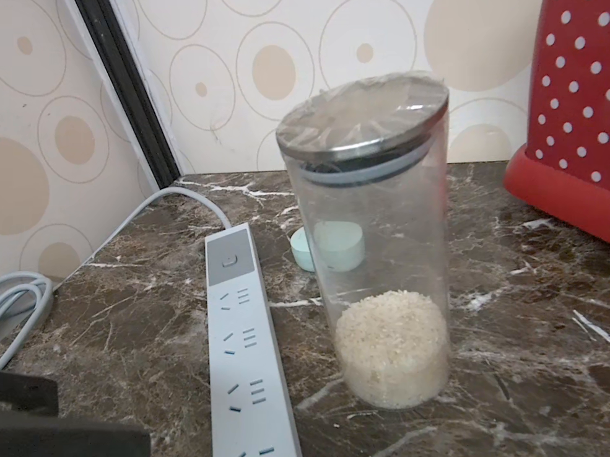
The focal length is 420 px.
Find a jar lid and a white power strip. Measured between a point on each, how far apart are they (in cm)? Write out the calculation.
Jar lid: at (368, 117), depth: about 15.8 cm
White power strip: at (257, 445), depth: about 21.3 cm
Offset in the image plane: about 14.3 cm
Depth offset = 21.3 - 15.8 = 5.5 cm
Straight-line distance = sqrt(offset in the image plane^2 + depth offset^2) = sqrt(14.3^2 + 5.5^2) = 15.3 cm
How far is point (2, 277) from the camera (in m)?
0.489
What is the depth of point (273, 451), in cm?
20.7
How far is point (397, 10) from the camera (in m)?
0.413
